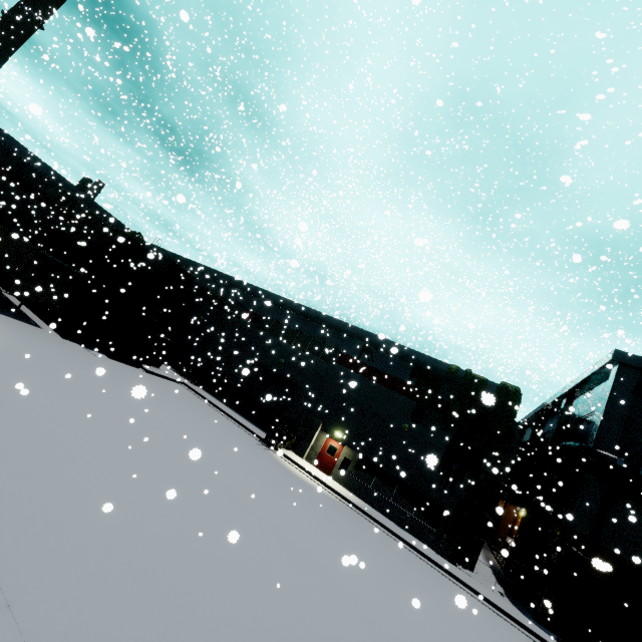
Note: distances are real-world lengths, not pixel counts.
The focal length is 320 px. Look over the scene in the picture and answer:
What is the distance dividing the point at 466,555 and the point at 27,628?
22026mm

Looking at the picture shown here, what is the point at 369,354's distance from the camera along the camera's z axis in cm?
2534

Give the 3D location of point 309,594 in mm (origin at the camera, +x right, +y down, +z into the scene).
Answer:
(-298, 7065, 8297)

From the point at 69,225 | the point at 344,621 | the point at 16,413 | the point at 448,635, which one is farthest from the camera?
the point at 69,225

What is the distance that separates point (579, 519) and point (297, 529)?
634 inches

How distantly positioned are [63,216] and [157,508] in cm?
3804

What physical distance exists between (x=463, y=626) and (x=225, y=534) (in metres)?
9.85

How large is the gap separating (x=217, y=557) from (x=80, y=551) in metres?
3.08

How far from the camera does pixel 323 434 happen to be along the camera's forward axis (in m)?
23.9

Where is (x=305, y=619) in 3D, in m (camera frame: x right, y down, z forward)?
(-0.35, 6.78, 7.29)

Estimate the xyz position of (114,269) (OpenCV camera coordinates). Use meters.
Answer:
(-14.78, -3.70, 23.02)

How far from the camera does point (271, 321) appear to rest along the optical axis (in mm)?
30031

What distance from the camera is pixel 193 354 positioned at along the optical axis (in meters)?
31.8

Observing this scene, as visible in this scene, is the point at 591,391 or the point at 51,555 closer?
the point at 51,555

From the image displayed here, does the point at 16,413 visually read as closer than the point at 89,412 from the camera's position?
Yes

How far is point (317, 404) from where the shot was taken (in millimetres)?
25062

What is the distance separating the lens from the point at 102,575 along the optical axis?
550cm

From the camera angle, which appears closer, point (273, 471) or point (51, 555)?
point (51, 555)

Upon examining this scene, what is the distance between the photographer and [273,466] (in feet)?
59.7

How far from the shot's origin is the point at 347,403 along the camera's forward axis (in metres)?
24.3

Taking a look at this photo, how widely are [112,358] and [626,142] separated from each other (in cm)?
2862

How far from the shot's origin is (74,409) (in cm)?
1114

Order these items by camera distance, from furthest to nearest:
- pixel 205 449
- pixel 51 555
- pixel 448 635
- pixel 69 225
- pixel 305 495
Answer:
pixel 69 225, pixel 305 495, pixel 205 449, pixel 448 635, pixel 51 555
